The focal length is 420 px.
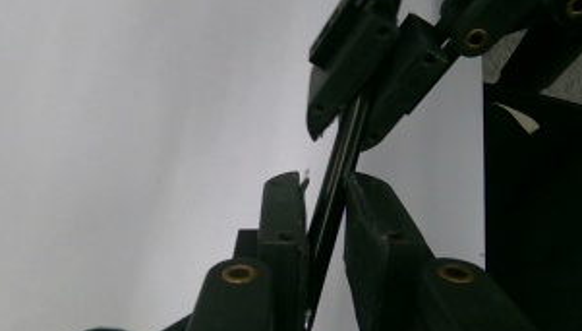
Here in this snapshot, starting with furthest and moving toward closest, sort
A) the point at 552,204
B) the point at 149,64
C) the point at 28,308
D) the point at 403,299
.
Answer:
the point at 552,204, the point at 149,64, the point at 28,308, the point at 403,299

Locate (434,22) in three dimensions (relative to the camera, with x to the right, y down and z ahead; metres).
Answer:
(0.088, -0.088, 0.265)

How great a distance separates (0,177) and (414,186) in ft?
0.71

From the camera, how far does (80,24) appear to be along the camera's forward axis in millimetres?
243

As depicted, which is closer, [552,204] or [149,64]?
[149,64]

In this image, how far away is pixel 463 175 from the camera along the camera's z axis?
0.23 meters

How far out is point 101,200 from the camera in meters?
0.21

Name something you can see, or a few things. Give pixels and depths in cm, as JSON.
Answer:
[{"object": "pen", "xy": [321, 237], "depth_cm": 9.1}]

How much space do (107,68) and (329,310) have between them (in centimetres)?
17.9

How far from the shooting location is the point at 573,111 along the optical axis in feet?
1.32

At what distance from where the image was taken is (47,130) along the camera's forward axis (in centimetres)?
22.1

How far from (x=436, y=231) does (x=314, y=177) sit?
0.231 feet

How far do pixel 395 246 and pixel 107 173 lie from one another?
0.19 metres

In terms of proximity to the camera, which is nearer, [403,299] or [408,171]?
[403,299]

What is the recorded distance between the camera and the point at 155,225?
210mm

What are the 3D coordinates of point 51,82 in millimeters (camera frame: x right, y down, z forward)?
(-133, -46, 230)

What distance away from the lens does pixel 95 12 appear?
247 mm

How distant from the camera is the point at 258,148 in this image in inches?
9.00
